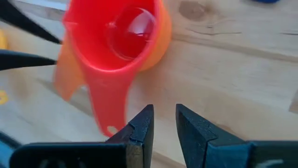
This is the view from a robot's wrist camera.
Input: What's the camera's distance to pixel (221, 62)?
(A) 11.1 inches (B) 5.6 inches (C) 21.9 inches
Output: B
Input: Is the red handle @ (108, 109) in front of pixel (151, 91), as seen from the camera?
(A) No (B) Yes
Output: B
Input: Roughly how far is the red handle @ (108, 109) from pixel (174, 95) in the actual scene?
(A) 0.7 inches (B) 2.7 inches (C) 1.4 inches
Output: B
Input: Looking at this photo, would you say pixel (174, 95) is nearer to the camera than pixel (119, 125)?
(A) Yes (B) No
Output: B
Input: Along the viewing direction, how far away is pixel (185, 93)?
(A) 3.4 inches (B) 6.2 inches
Output: B
Input: please estimate depth for pixel (93, 20)
(A) 8.7 inches (B) 5.6 inches (C) 3.6 inches (D) 2.3 inches
Output: B
